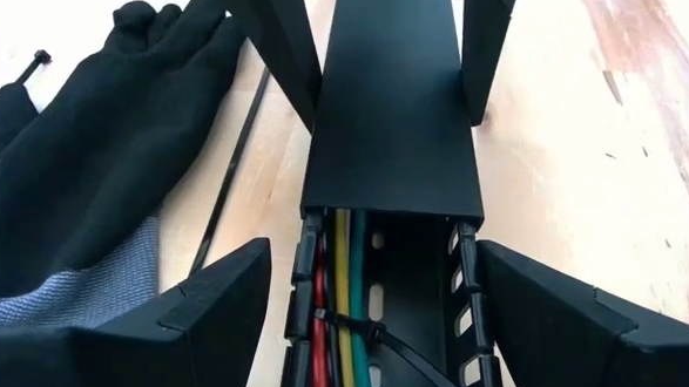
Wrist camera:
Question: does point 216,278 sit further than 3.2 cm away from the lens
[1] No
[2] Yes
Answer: 2

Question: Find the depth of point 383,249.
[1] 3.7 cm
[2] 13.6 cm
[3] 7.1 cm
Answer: 2

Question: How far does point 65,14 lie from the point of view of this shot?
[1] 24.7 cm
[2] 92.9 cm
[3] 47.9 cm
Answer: 1

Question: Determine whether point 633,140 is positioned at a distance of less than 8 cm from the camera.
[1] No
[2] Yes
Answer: 1

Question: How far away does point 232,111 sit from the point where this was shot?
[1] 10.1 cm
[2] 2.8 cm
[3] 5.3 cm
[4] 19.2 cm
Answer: 4

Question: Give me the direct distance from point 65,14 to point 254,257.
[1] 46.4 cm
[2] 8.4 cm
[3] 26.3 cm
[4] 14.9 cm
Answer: 3

